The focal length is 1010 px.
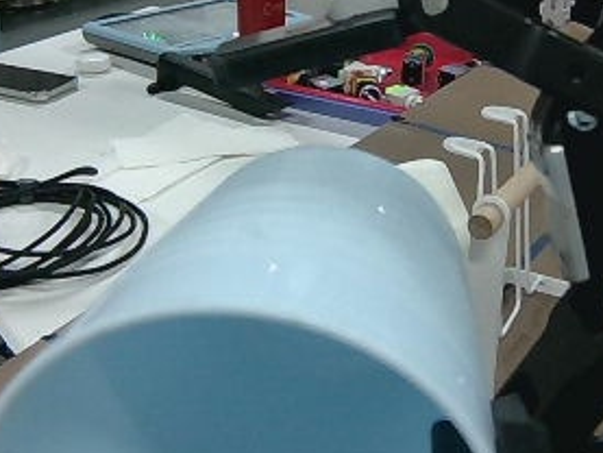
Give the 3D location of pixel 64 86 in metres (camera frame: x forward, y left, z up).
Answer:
(1.359, 0.309, 0.186)

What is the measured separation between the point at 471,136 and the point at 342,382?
0.845 m

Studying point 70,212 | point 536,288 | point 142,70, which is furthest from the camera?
point 142,70

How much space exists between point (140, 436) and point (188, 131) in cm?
108.3

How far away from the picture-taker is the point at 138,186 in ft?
3.634

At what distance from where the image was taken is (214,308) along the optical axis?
5.32 inches

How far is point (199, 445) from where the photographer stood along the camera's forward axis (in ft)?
0.617

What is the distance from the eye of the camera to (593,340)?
0.209 m

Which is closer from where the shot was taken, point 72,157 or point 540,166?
point 540,166

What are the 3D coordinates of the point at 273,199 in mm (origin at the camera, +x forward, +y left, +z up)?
(176, 5, 5)

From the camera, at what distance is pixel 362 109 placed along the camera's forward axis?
4.045ft

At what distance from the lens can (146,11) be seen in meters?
1.591

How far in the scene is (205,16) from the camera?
1.571m

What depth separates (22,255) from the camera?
0.953 meters

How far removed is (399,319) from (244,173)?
0.065 metres

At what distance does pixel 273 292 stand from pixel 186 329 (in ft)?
0.199

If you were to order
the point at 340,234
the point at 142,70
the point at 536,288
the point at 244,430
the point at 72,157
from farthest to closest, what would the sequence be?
the point at 142,70, the point at 72,157, the point at 536,288, the point at 244,430, the point at 340,234

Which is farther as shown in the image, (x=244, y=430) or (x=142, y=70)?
(x=142, y=70)

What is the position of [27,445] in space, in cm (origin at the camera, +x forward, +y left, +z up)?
(15.8, 4.0, -3.2)

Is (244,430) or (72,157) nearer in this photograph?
(244,430)

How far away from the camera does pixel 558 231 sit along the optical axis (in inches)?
8.05

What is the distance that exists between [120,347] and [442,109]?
940 millimetres

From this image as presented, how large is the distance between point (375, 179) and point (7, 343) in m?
0.703
